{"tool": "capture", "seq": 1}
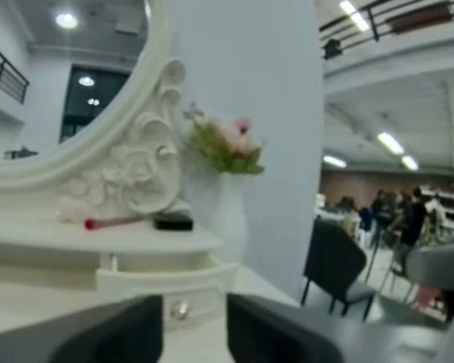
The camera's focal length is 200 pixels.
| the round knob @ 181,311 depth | 17.7 cm |
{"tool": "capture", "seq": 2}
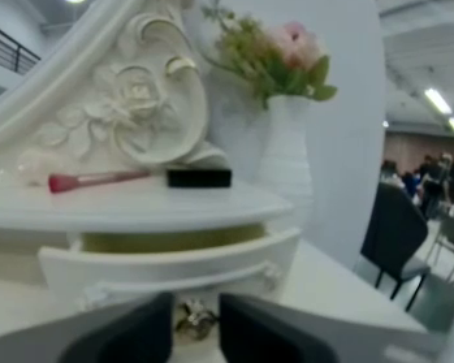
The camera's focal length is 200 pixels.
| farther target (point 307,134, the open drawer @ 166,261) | point 307,134 |
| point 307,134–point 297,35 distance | 18.6 cm |
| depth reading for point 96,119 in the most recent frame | 19.0 cm |
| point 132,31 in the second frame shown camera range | 18.2 cm |
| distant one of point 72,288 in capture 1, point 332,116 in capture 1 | point 332,116 in capture 1 |
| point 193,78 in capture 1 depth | 44.4 cm |
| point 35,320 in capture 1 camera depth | 12.3 cm |
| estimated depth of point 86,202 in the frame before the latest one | 28.5 cm |
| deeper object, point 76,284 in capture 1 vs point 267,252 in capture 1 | point 267,252 in capture 1 |
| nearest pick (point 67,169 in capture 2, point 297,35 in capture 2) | point 67,169 in capture 2 |
